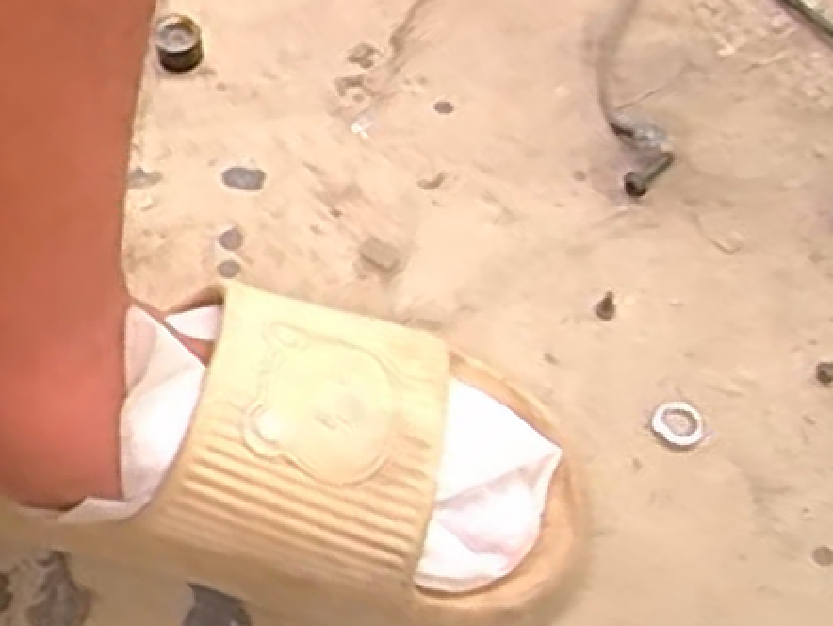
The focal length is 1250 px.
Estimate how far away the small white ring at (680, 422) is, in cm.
51.9
